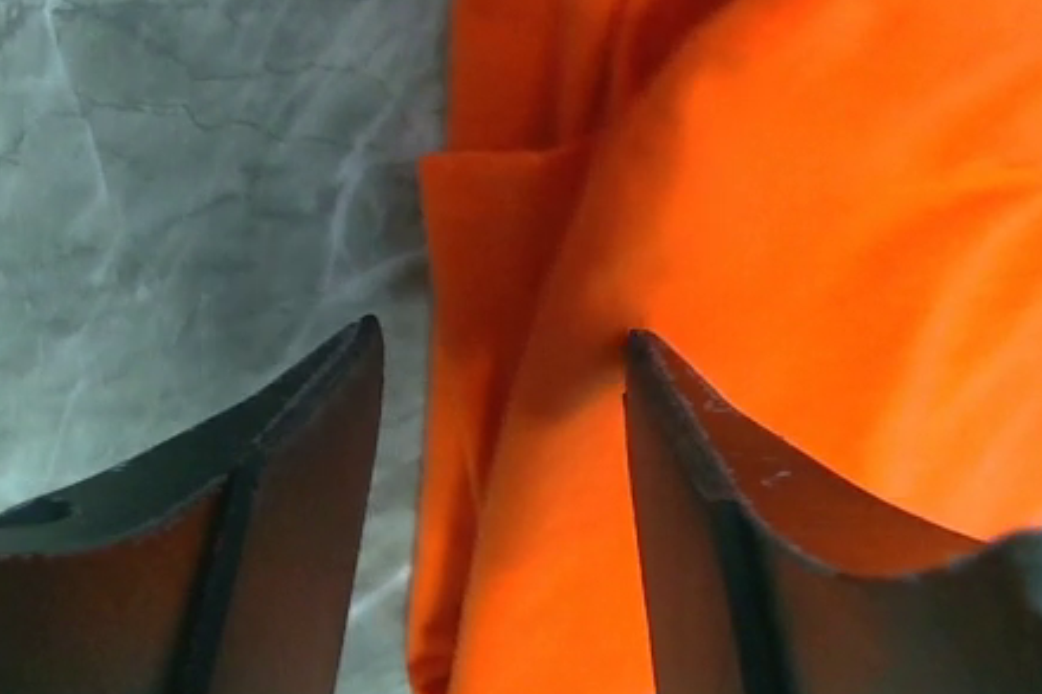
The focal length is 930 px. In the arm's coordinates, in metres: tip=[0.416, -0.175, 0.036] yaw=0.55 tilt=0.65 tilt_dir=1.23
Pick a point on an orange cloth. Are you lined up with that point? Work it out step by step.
Orange cloth: at (877, 17)
Spot straight below the gripper: (480, 325)
Offset right in the picture: about 0.049 m
Offset up in the picture: about 0.052 m
Picture right, in the arm's axes = (cos(yaw), sin(yaw)) = (cos(0.55), sin(0.55)) = (0.853, 0.523)
Picture up, in the arm's axes = (-sin(yaw), cos(yaw)) = (-0.523, 0.853)
Move = offset right * picture right + offset up * picture up = 0.049 * (0.853, 0.523) + 0.052 * (-0.523, 0.853) = (0.015, 0.070) m
Goal = tip + move = (0.416, -0.175) + (0.015, 0.070) = (0.431, -0.105) m
Distance to move = sqrt(0.015^2 + 0.070^2) = 0.072 m
Lined up (within 0.02 m)? 0.072 >= 0.02, so no
